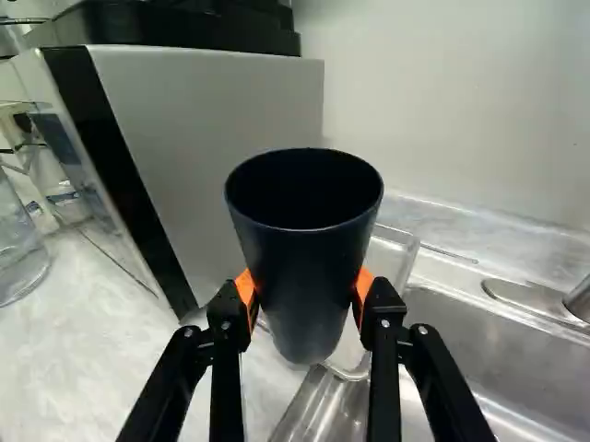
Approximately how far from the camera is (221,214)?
11.33 inches

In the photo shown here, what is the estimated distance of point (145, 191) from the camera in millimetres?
202

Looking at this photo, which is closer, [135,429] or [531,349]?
[135,429]

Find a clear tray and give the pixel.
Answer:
(394,256)

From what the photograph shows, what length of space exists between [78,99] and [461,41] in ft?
1.553

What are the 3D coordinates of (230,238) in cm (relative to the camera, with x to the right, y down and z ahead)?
(-10.6, 1.2, 31.5)

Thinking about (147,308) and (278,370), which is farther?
(147,308)

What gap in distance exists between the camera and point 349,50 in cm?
39.8

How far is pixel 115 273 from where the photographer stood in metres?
0.405

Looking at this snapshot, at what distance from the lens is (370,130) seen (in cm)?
45.0

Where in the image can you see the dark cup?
(308, 267)

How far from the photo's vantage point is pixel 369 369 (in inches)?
9.54

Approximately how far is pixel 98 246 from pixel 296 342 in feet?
1.703

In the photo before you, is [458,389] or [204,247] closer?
[458,389]

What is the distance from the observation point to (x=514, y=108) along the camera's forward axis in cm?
32.2

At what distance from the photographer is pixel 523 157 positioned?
34.5cm

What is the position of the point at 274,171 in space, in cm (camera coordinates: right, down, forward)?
(-2.0, -4.1, 15.0)

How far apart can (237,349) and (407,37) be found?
0.490m

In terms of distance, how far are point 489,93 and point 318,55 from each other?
310 mm
